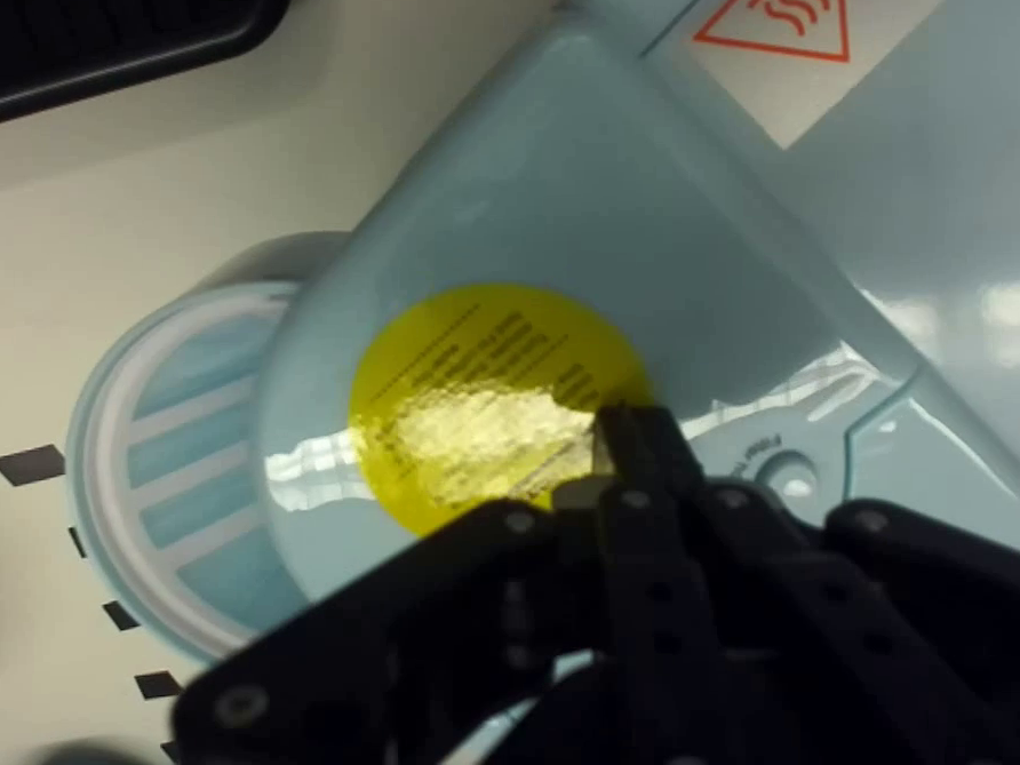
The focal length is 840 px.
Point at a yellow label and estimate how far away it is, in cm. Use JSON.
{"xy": [494, 366], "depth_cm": 17.4}
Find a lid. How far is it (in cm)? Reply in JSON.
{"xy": [164, 483], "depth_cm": 22.5}
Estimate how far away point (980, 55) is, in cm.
14.9
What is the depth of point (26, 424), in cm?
41.7
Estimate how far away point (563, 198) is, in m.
0.160
